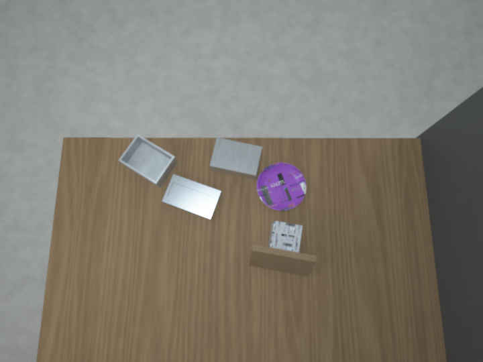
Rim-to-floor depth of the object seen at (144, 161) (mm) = 46 mm
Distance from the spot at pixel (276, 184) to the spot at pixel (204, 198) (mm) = 203 mm
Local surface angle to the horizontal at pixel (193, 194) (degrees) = 1°
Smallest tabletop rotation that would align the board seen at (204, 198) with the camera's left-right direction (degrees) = 20°
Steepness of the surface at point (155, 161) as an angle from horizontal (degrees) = 0°
